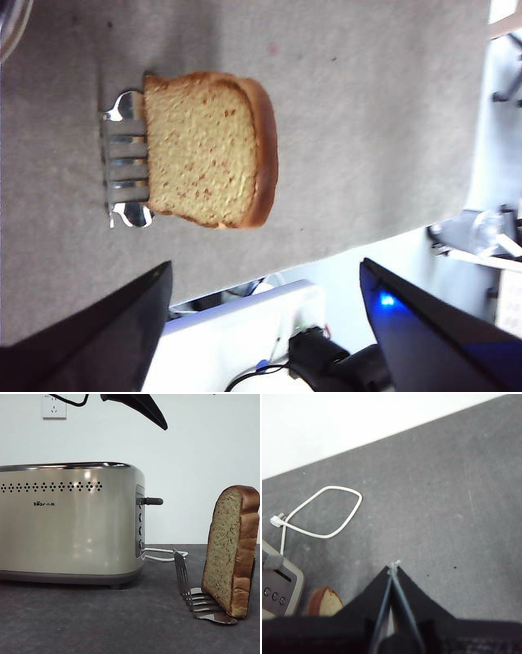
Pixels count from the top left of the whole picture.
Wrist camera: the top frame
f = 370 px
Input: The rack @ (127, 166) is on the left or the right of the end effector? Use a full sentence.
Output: Relative to the end effector, the rack @ (127, 166) falls on the left.
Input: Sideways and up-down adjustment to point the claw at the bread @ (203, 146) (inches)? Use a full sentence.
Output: You point straight at the bread @ (203, 146) after moving 1.8 inches to the left and 0.5 inches up.
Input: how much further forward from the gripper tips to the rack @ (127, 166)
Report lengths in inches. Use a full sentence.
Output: Ignoring sideways offset, the rack @ (127, 166) is ahead of the fingertips along the approach axis by 7.6 inches.
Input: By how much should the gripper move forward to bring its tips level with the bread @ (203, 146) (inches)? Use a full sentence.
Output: Along where the gripper points, the separation between its tips and the bread @ (203, 146) is 5.7 inches.
